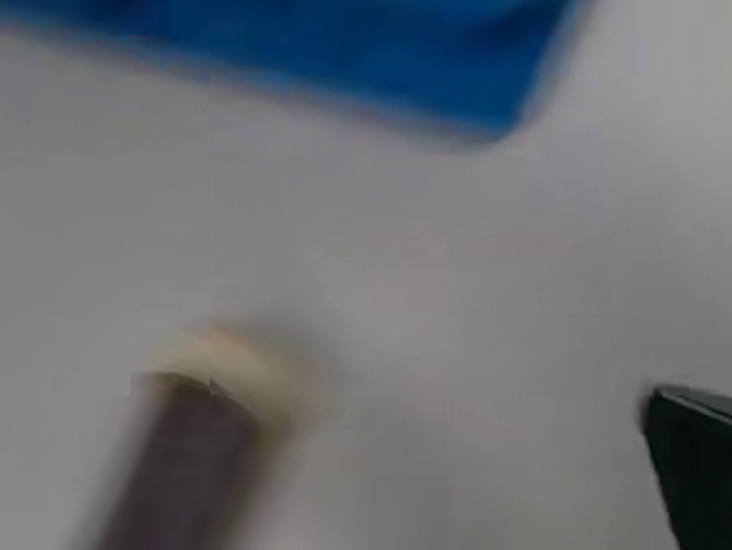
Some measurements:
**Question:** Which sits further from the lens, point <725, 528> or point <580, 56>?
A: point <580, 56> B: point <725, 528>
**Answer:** A

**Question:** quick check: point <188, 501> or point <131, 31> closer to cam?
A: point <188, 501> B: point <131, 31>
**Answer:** A

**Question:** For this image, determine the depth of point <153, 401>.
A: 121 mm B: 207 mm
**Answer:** B

